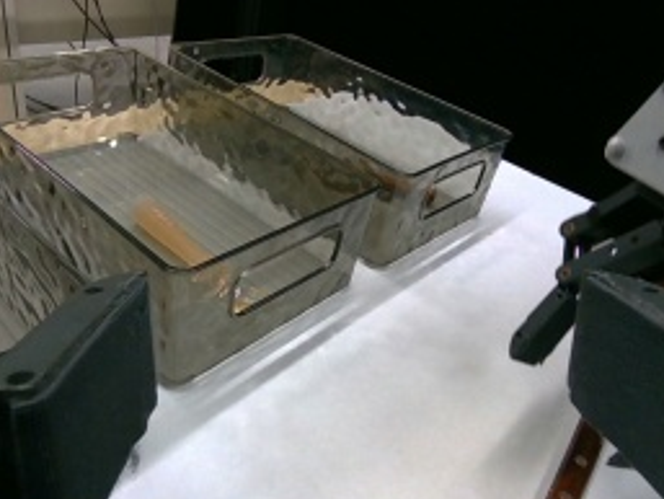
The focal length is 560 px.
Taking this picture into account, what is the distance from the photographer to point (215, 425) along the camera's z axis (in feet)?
0.868

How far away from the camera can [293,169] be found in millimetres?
379

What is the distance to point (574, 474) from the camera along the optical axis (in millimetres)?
271

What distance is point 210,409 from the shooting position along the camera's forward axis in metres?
0.272

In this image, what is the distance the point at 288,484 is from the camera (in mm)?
247

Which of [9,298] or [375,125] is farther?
[375,125]

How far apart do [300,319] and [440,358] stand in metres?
0.086

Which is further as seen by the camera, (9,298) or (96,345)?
(9,298)

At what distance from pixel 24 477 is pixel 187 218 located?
346mm

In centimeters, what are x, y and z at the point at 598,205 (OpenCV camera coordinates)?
(12.3, -2.0, 26.2)

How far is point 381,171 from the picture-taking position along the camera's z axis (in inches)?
14.36

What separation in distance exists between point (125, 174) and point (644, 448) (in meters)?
0.418

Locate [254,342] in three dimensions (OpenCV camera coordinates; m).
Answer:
(-0.044, 0.052, 0.312)

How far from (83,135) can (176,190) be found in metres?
0.099

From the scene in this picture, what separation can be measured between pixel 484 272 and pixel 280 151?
17.6 centimetres

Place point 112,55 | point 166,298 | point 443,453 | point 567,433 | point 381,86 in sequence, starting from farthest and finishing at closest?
point 381,86 → point 112,55 → point 567,433 → point 443,453 → point 166,298

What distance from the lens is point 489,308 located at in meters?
0.385

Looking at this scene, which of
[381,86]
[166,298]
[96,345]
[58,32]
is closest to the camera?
[96,345]

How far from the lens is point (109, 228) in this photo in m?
0.257

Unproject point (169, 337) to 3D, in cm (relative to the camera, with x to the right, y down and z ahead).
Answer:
(-7.5, 4.1, 25.6)

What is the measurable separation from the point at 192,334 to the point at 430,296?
7.10 inches

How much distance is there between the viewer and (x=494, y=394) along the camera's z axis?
319 millimetres

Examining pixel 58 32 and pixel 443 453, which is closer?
pixel 443 453
